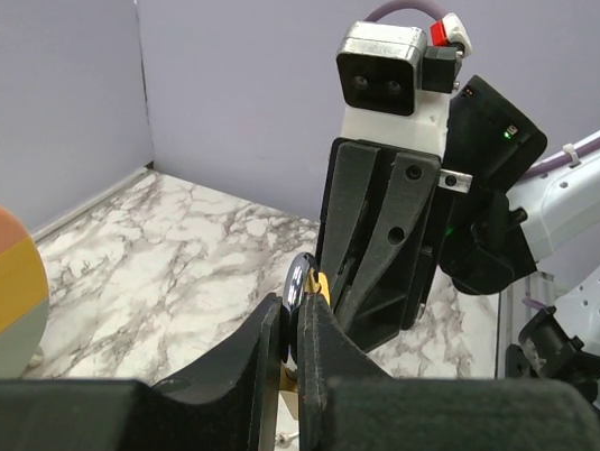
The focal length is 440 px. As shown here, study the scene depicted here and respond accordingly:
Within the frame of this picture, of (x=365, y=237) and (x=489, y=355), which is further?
(x=489, y=355)

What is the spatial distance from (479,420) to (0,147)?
764 millimetres

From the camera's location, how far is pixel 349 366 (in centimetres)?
8.3

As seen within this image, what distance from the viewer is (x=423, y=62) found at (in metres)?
0.22

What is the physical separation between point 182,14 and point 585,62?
64.0 centimetres

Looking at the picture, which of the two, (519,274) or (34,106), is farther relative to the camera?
(34,106)

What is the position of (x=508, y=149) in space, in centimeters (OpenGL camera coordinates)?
(13.9, 5.0, -29.0)

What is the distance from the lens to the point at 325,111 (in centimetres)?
77.1

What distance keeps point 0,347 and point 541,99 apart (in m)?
0.74

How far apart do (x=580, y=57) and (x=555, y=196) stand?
386mm

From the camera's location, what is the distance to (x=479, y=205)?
31.6cm

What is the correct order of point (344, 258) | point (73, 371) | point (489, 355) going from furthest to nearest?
1. point (489, 355)
2. point (73, 371)
3. point (344, 258)

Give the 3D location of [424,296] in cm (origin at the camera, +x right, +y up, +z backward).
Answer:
(7.3, -4.2, -25.4)

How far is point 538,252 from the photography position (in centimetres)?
33.5

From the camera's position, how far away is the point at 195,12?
77.5 centimetres

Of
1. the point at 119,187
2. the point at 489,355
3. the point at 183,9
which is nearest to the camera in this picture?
the point at 489,355

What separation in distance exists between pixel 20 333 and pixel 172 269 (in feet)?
0.80

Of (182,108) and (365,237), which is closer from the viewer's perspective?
(365,237)

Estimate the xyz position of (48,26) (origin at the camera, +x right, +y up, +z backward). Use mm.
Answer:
(-365, 289, -661)

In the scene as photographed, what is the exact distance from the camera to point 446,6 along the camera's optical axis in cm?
62.5

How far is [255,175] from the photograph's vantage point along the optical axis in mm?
895

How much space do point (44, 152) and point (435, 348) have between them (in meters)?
0.67

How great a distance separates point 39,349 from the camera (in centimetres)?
52.0
